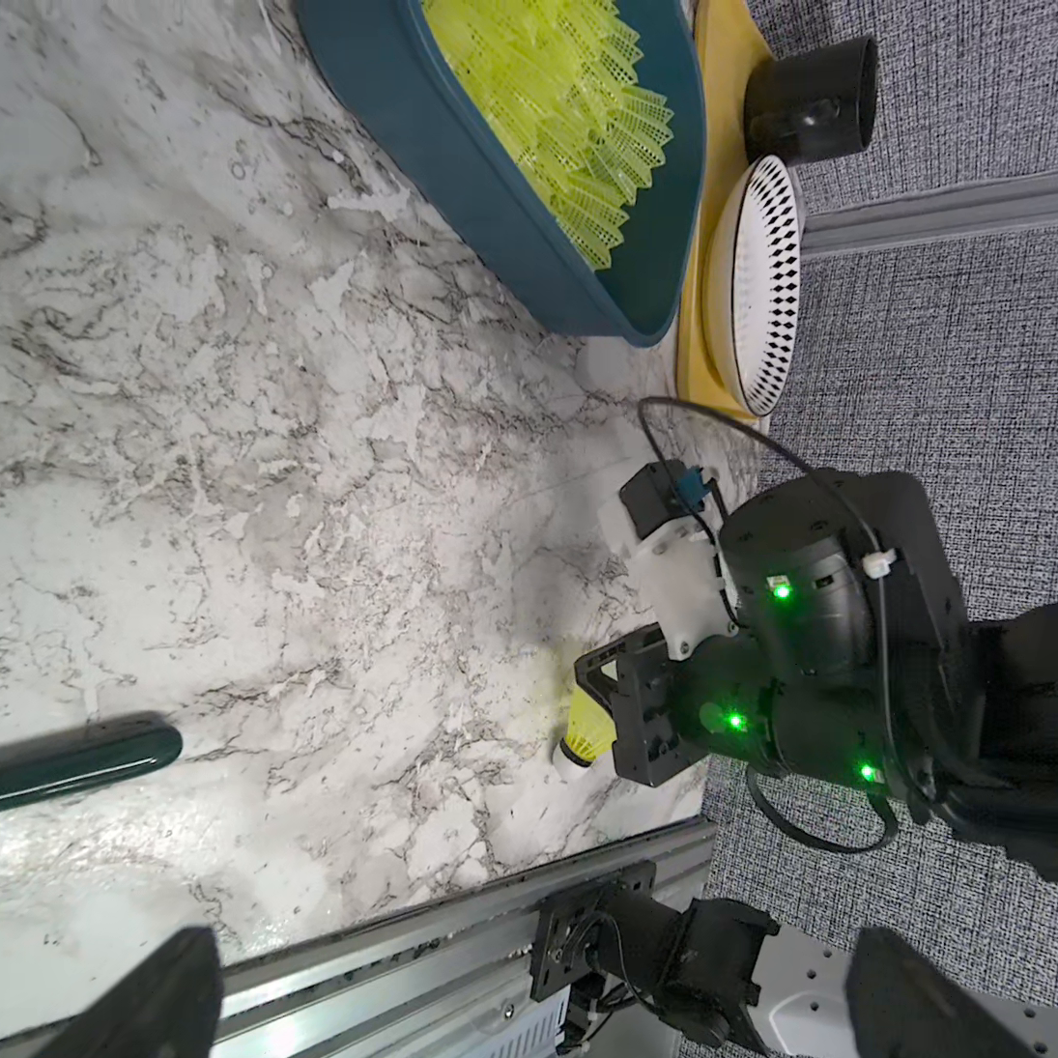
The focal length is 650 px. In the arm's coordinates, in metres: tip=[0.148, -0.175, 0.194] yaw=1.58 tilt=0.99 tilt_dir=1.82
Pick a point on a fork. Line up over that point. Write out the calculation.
Fork: pixel (6, 780)
Where the gripper would land: (20, 678)
Error right in the image: about -0.011 m
Error up in the image: about -0.025 m
Image right, in the arm's axes = (cos(yaw), sin(yaw)) = (cos(1.58), sin(1.58)) = (-0.009, 1.000)
Image up, in the arm's axes = (-sin(yaw), cos(yaw)) = (-1.000, -0.009)
Move = error right * image right + error up * image up = -0.011 * (-0.009, 1.000) + (-0.025) * (-1.000, -0.009) = (0.025, -0.011) m
Target = tip + move = (0.148, -0.175) + (0.025, -0.011) = (0.173, -0.186) m
Length of the move = sqrt(0.025^2 + (-0.011)^2) = 0.027 m
Already lined up (within 0.02 m)? 0.027 >= 0.02, so no
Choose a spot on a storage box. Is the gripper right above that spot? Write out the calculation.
Storage box: pixel (477, 210)
Where the gripper would land: (20, 678)
Error right in the image: about 0.183 m
Error up in the image: about 0.149 m
Image right, in the arm's axes = (cos(yaw), sin(yaw)) = (cos(1.58), sin(1.58)) = (-0.009, 1.000)
Image up, in the arm's axes = (-sin(yaw), cos(yaw)) = (-1.000, -0.009)
Move = error right * image right + error up * image up = 0.183 * (-0.009, 1.000) + 0.149 * (-1.000, -0.009) = (-0.151, 0.182) m
Target = tip + move = (0.148, -0.175) + (-0.151, 0.182) = (-0.003, 0.007) m
Length of the move = sqrt((-0.151)^2 + 0.182^2) = 0.236 m
Lined up (within 0.02 m)? 0.236 >= 0.02, so no
